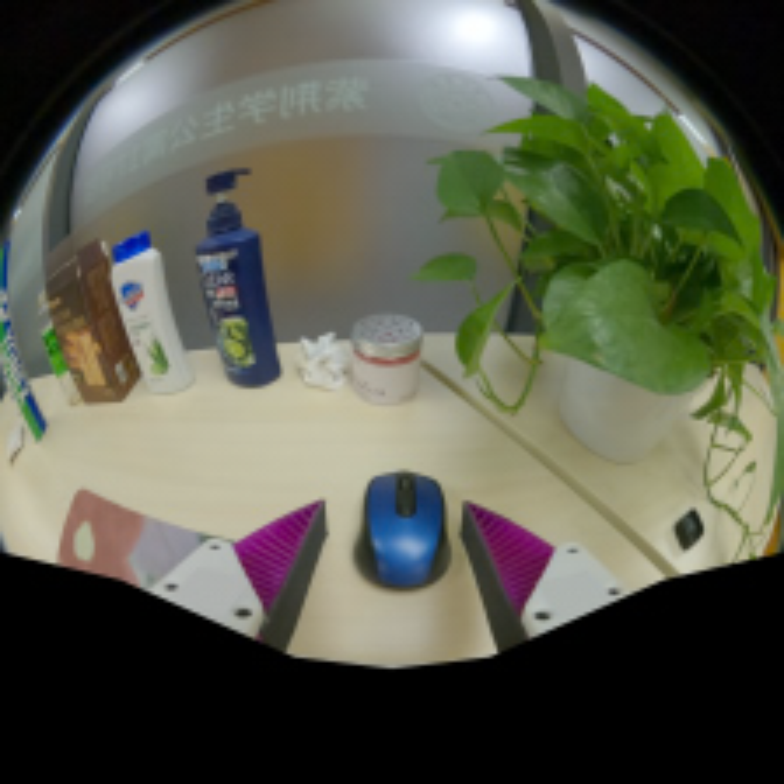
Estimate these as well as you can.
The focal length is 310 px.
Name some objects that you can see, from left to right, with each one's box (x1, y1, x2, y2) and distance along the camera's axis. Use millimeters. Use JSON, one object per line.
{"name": "white bottle", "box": [112, 231, 192, 392], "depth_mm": 295}
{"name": "dark blue pump bottle", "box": [196, 168, 280, 388], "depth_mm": 233}
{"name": "crumpled white tissue", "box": [298, 332, 350, 392], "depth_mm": 324}
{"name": "glass jar", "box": [350, 315, 424, 406], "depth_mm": 273}
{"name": "blue computer mouse", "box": [357, 472, 452, 588], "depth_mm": 165}

